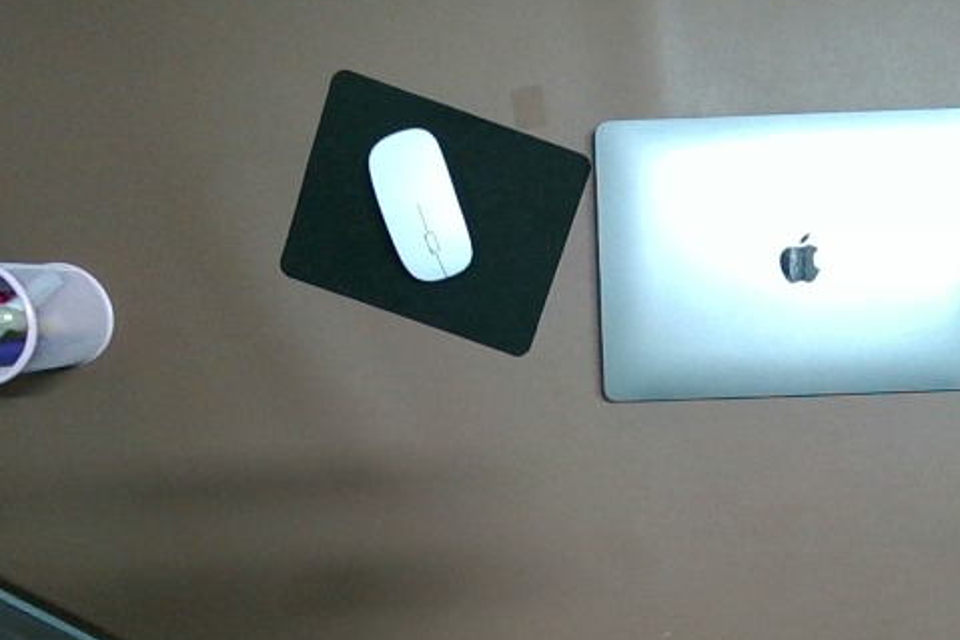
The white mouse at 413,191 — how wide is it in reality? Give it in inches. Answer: Best guess: 2.2 inches.
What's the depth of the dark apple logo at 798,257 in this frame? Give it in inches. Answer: Estimated at 23.4 inches.
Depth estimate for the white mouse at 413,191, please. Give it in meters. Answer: The white mouse at 413,191 sits about 0.576 meters away.
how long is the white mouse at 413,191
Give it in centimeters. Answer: About 11.1 centimeters.
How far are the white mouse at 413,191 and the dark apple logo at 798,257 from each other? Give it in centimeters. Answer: The distance is about 29.5 centimeters.
